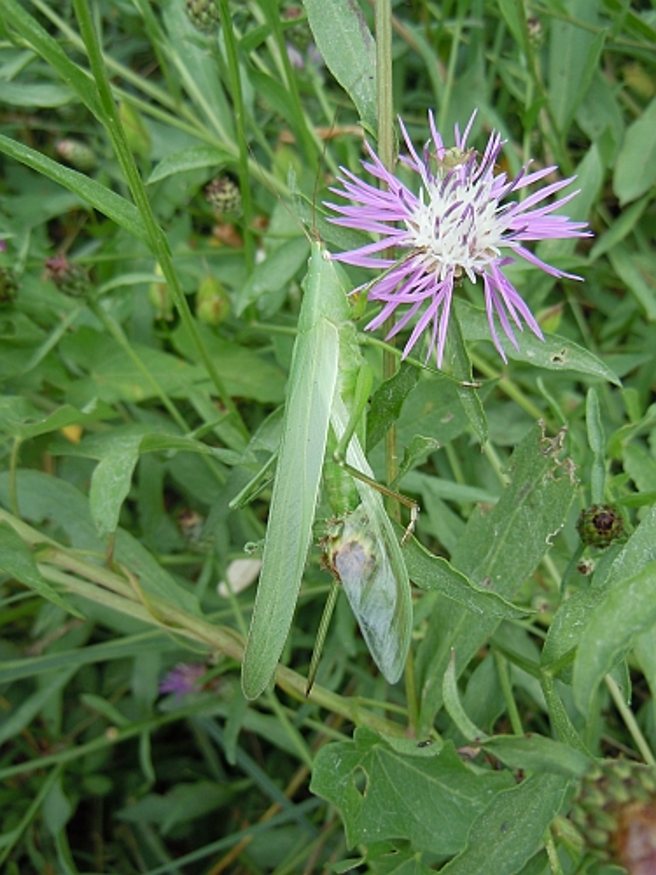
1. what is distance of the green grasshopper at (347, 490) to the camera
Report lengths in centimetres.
about 17.9 cm
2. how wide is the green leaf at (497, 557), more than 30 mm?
no
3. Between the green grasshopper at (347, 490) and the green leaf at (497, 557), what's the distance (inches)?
about 1.2 in
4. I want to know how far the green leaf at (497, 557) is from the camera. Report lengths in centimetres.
about 19.1 cm
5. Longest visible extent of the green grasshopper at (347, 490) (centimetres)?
about 6.5 cm
